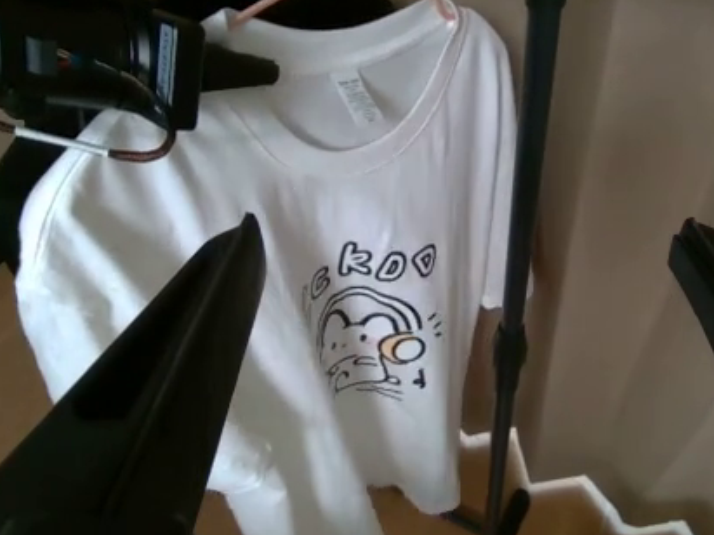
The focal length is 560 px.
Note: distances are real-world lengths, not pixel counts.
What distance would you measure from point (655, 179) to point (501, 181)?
0.18m

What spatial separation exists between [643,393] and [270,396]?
2.027 feet

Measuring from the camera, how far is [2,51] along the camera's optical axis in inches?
10.98

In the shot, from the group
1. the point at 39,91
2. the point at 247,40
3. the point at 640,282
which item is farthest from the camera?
the point at 640,282

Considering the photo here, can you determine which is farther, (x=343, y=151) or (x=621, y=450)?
(x=621, y=450)

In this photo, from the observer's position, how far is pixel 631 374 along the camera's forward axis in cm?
81.7

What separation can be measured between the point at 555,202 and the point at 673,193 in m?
0.15

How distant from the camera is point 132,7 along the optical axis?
1.030 ft

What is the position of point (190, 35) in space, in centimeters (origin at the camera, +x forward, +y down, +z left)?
(31.7, -12.7, 9.0)

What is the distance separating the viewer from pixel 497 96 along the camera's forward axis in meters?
0.51

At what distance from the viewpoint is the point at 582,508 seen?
117.0 centimetres

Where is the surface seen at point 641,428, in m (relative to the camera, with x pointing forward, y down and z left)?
(0.895, 0.276, -0.486)

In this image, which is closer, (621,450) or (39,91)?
(39,91)

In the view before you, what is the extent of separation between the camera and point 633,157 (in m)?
0.57

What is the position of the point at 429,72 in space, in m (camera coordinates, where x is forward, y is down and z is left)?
(0.483, -0.171, -0.064)

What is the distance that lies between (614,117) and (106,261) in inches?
19.31

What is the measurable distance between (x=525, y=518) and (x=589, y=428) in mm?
318

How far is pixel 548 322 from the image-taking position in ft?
2.82

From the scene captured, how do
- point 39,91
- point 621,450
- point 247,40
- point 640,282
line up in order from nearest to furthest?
1. point 39,91
2. point 247,40
3. point 640,282
4. point 621,450

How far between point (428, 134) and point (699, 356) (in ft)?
1.67

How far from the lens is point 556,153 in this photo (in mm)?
633

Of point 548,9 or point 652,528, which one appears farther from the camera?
point 652,528

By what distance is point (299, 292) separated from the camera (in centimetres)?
51.9
